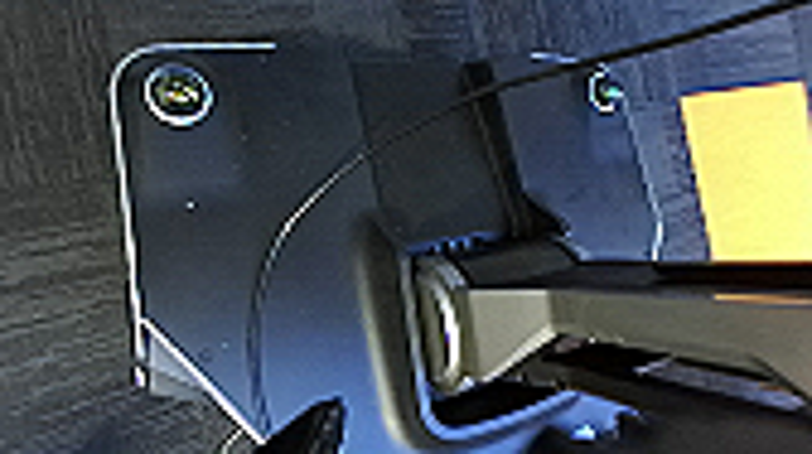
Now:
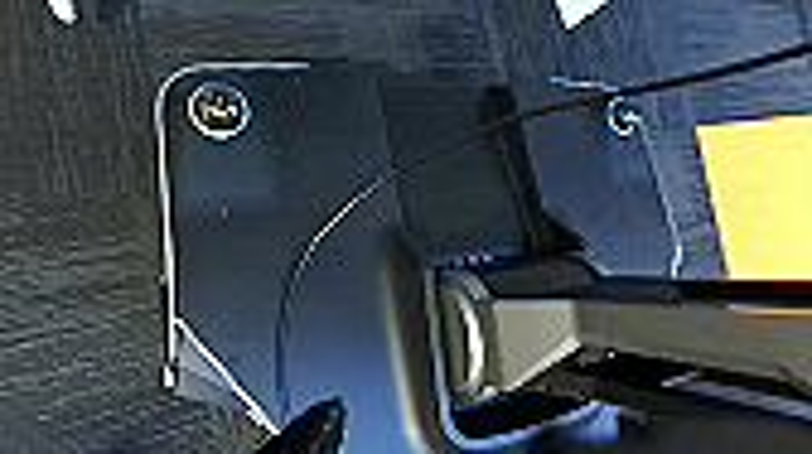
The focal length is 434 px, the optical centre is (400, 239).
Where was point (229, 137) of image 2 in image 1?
[190, 123]
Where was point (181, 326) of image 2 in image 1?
[147, 326]
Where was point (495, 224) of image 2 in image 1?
[474, 206]
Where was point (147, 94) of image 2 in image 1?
[106, 73]
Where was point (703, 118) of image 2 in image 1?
[687, 89]
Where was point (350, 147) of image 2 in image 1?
[321, 130]
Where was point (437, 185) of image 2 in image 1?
[414, 168]
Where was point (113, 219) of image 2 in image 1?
[79, 205]
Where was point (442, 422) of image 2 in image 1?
[423, 414]
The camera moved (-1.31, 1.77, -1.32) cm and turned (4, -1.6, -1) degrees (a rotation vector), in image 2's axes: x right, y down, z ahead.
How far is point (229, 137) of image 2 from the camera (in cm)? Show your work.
Match in image 1: (190, 123)
Lens distortion: small
Without the rotation = (190, 123) rotated by (-4, 1.6, 1) degrees = (210, 153)
Shift in x = 210 - 229 = -19 px
Pixels from centre = 210 - 400 = -190 px
Depth = (focal length * move right - pixels from centre * move ahead) / shift = (434 * (-1.31) - (-190) * (-1.32)) / (-19) = (-568.54 - 250.8) / (-19) = -819.34 / (-19) = 43.1 cm
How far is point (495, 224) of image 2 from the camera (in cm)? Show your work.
Match in image 1: (474, 206)
Lens distortion: small
Without the rotation = (474, 206) rotated by (-4, 1.6, 1) degrees = (487, 238)
Shift in y = 238 - 224 = 14 px
Pixels from centre = 238 - 239 = -1 px
Depth = (focal length * move down - pixels from centre * move ahead) / shift = (434 * 1.77 - (-1) * (-1.32)) / 14 = (768.18 - 1.32) / 14 = 766.86 / 14 = 54.8 cm
